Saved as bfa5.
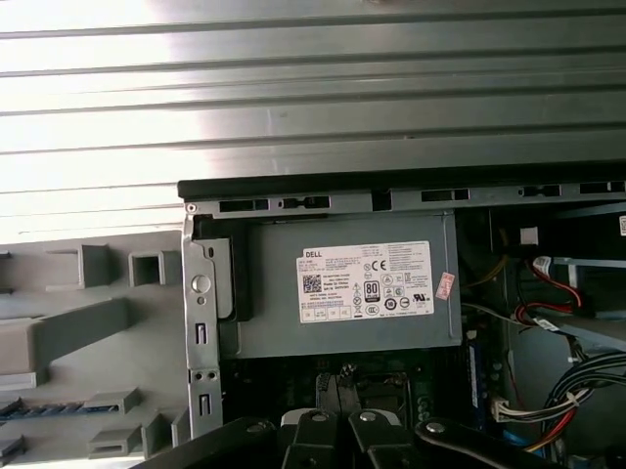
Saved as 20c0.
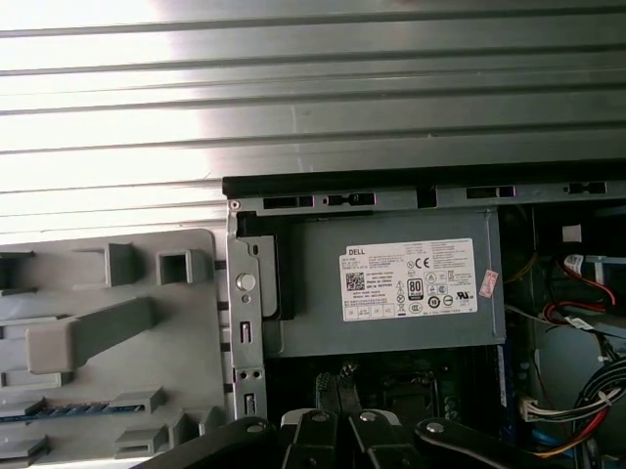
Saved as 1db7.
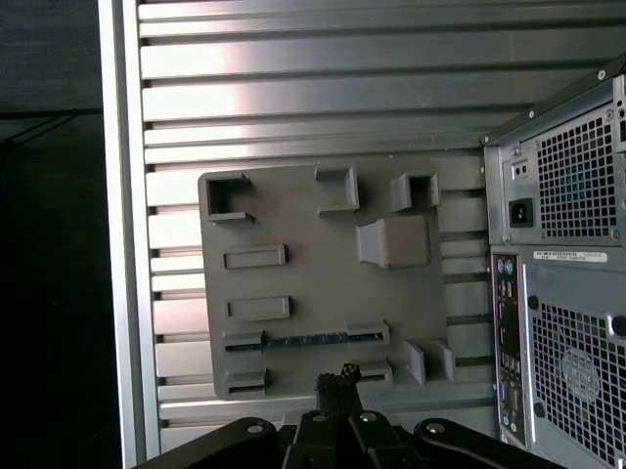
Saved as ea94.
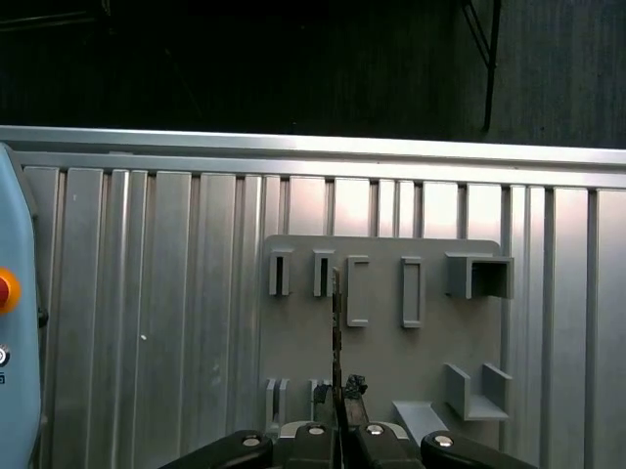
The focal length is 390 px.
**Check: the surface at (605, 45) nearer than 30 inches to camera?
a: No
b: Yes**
a

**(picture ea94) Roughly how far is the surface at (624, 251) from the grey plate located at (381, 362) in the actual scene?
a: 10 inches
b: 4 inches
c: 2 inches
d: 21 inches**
a

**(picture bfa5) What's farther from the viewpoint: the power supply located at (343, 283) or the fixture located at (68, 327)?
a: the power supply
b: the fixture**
b

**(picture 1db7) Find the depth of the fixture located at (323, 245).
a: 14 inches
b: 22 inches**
a

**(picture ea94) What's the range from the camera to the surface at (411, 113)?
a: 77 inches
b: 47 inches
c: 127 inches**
b

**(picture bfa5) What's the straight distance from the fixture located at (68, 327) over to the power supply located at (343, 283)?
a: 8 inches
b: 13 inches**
a

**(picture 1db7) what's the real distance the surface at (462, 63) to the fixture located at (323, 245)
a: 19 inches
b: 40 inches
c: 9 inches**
c

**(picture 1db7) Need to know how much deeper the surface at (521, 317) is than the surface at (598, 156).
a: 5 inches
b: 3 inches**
b

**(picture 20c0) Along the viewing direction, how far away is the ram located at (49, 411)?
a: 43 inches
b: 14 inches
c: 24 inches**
b

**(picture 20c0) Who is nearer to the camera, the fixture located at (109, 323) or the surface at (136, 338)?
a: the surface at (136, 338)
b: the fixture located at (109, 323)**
b

